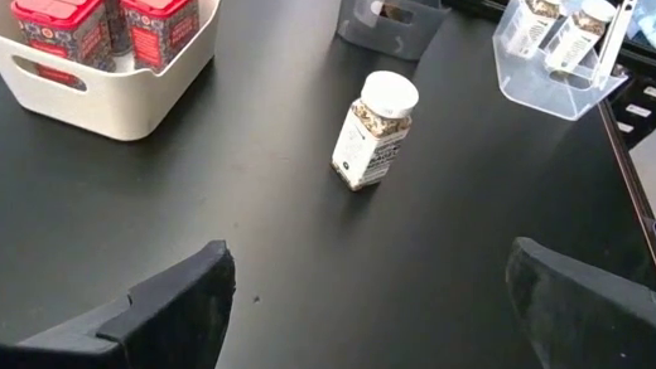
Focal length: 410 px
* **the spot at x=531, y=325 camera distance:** 9 centimeters
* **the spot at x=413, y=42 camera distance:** 54 centimeters
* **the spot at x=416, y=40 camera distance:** 54 centimeters
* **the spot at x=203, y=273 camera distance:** 8 centimeters
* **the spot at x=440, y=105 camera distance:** 52 centimeters
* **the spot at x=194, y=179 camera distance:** 36 centimeters
